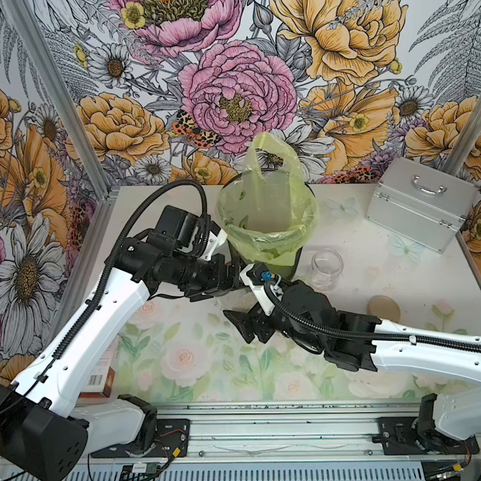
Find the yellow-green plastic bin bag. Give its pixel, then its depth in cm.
(268, 210), 98.7 cm
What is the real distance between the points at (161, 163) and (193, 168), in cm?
11.0
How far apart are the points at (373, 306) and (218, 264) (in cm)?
50.6
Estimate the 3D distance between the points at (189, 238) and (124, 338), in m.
0.444
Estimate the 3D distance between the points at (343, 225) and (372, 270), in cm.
18.3
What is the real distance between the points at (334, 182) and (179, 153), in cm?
55.2
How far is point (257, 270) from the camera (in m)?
0.615
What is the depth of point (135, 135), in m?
1.114
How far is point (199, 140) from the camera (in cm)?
112.7
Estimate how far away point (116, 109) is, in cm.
104.2
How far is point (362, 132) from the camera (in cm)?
110.9
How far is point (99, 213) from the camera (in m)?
1.236
